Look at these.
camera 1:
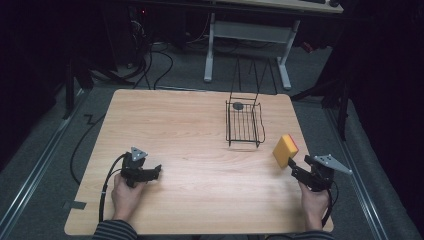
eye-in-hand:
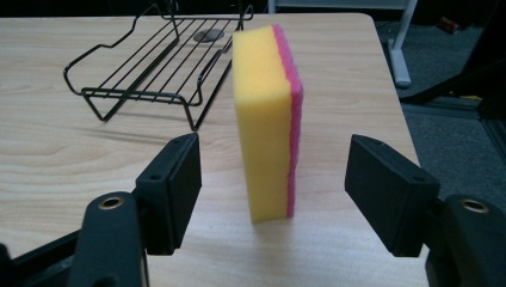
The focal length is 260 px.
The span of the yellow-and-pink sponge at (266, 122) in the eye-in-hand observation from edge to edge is 0.029 m.
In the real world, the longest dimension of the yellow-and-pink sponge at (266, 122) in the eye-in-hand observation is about 0.123 m.
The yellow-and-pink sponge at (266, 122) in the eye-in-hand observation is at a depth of 0.116 m.
